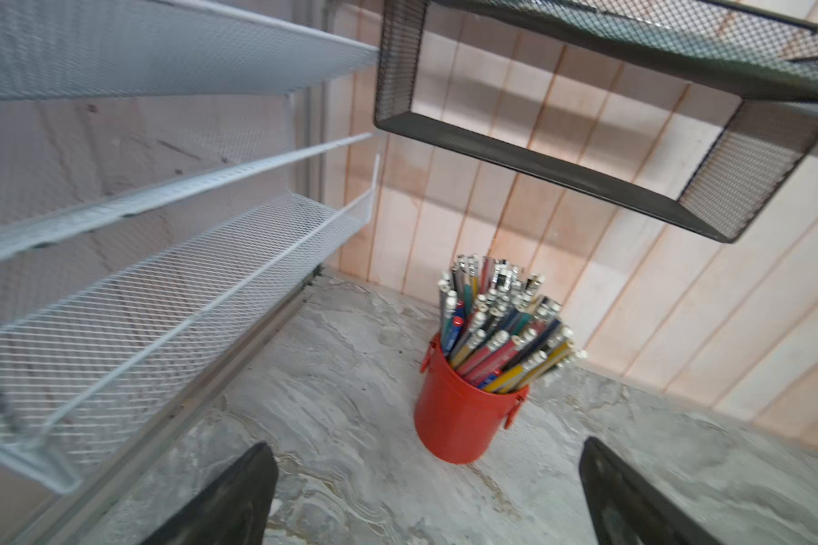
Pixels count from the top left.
Query: After a 320 millimetres push forward along its pointing axis, is the end effector still shy of the red pencil cup?
Result: no
Query: Left/right offset of the red pencil cup with respect to the end effector?
Result: 30 millimetres right
